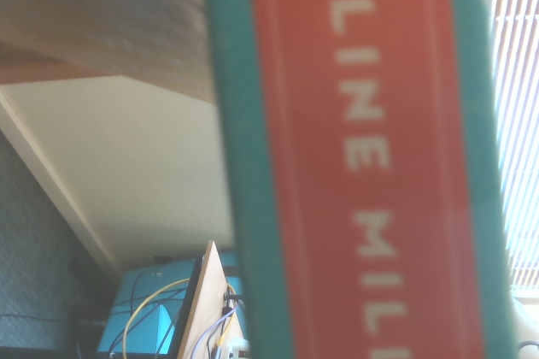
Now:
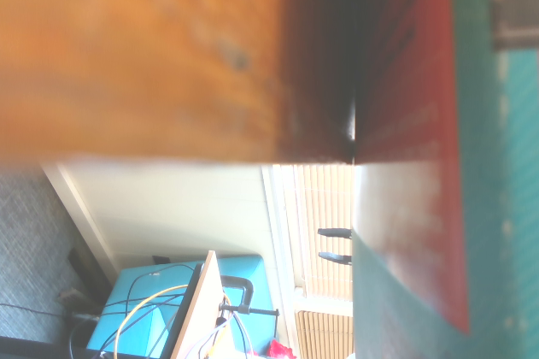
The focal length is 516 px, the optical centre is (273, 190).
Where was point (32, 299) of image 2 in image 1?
[36, 309]
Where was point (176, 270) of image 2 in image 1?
[178, 267]
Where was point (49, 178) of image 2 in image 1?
[42, 186]
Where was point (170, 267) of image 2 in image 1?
[172, 264]
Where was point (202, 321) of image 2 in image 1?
[207, 313]
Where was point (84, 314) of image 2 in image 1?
[90, 321]
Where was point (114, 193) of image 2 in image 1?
[110, 196]
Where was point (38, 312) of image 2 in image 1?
[45, 320]
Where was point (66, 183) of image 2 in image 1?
[60, 191]
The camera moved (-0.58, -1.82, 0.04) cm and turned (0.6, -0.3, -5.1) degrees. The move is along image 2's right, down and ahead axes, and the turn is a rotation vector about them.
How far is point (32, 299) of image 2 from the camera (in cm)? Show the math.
Same point in image 1: (36, 309)
Lens distortion: small
Without the rotation = (36, 309) rotated by (-0.6, 0.3, 5.1) degrees = (29, 293)
Disparity in y = 293 - 299 = -6 px, too small to triangulate
Depth ≈ 172.4 cm
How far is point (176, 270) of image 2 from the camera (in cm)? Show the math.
Same point in image 1: (178, 267)
Lens distortion: small
Without the rotation = (178, 267) rotated by (-0.6, 0.3, 5.1) degrees = (174, 264)
Disparity in y = 264 - 270 = -6 px, too small to triangulate
Depth ≈ 197.1 cm
